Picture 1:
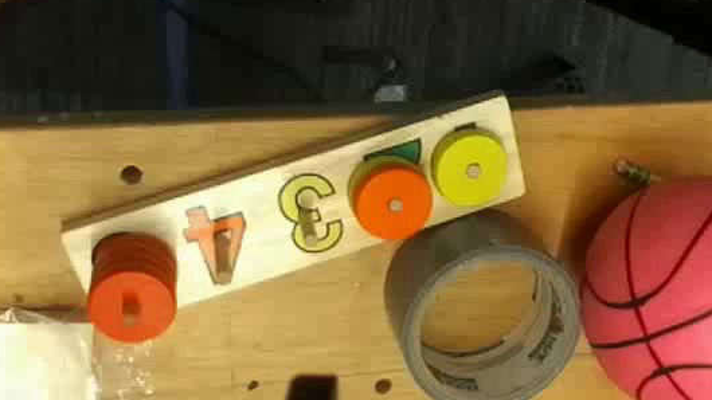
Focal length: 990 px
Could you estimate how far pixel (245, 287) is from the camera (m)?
About 0.489 m from the camera.

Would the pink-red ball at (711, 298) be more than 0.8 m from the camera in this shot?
Nope

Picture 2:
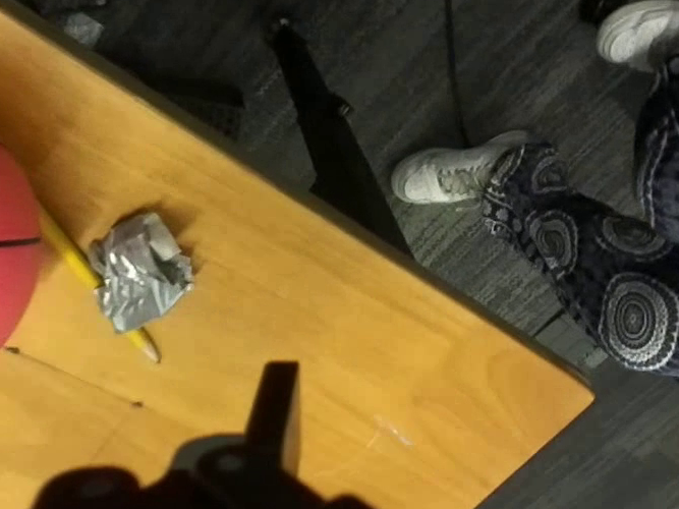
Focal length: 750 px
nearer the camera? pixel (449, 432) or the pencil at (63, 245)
The nearer one is the pencil at (63, 245).

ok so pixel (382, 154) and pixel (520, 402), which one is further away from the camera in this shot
Pixel (382, 154), I'd say.

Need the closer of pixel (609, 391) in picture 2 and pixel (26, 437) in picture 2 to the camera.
Pixel (26, 437) in picture 2, it seems.

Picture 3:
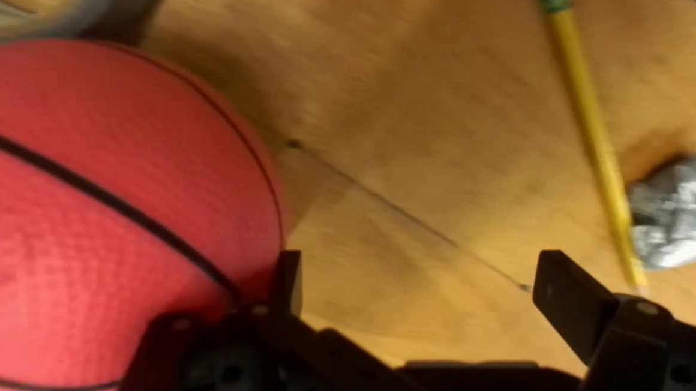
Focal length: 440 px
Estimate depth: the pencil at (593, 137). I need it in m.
0.202 m, roughly.

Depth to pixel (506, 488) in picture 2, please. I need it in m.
Somewhere near 1.813 m.

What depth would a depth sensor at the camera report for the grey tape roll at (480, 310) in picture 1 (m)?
The camera is 0.518 m from the grey tape roll at (480, 310) in picture 1.

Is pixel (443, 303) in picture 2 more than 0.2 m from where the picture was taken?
Yep

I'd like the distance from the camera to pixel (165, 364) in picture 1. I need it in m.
About 0.498 m.

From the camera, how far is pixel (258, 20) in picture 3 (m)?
Its depth is about 0.169 m.

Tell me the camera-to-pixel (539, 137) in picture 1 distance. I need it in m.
That's 0.486 m.

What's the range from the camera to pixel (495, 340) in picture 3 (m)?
Depth: 0.254 m.

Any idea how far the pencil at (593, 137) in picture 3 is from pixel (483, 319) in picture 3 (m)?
Close to 0.111 m.

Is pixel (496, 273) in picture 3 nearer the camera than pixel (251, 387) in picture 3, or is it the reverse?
That's pixel (251, 387) in picture 3.

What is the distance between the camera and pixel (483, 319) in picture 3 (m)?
Its depth is about 0.246 m.

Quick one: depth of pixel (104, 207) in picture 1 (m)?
Roughly 0.463 m.

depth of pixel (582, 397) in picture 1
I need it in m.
0.551 m from the camera.

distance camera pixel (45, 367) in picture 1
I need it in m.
It's roughly 0.468 m from the lens.

